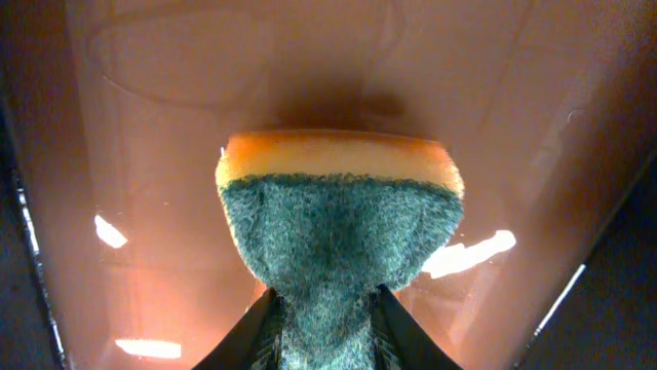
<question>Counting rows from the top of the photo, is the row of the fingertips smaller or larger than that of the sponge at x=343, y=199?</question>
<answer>larger</answer>
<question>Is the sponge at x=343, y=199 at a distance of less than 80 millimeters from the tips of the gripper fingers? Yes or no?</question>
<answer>yes</answer>
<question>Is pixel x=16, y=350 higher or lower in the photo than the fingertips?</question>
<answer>lower</answer>
